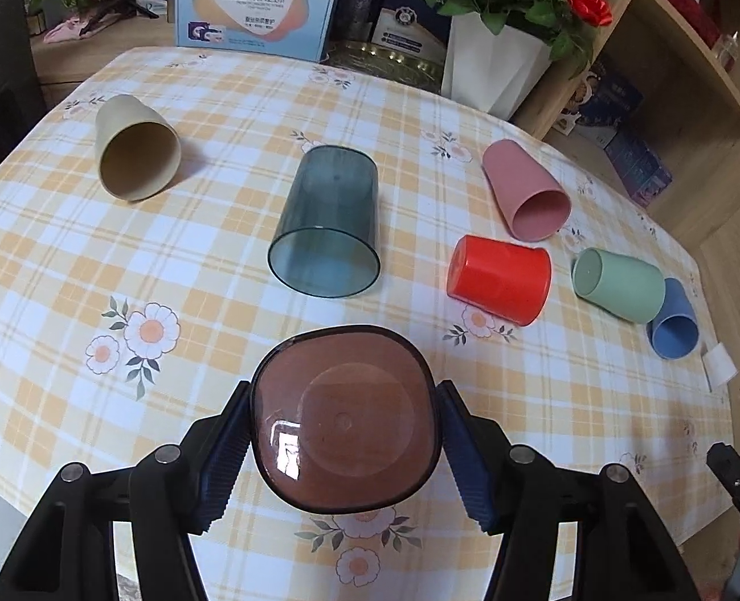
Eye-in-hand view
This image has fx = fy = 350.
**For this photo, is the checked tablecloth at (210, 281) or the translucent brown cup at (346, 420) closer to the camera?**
The translucent brown cup.

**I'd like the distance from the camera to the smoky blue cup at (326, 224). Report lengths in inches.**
7.4 inches.

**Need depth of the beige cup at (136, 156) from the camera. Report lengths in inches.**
9.1 inches.

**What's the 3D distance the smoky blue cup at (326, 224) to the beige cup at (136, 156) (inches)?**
7.7 inches.

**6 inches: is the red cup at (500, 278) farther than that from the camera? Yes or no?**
Yes.

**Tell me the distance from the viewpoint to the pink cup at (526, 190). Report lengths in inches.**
11.5 inches.

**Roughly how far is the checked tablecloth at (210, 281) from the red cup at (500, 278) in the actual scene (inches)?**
7.9 inches.

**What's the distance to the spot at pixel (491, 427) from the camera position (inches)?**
3.5 inches.

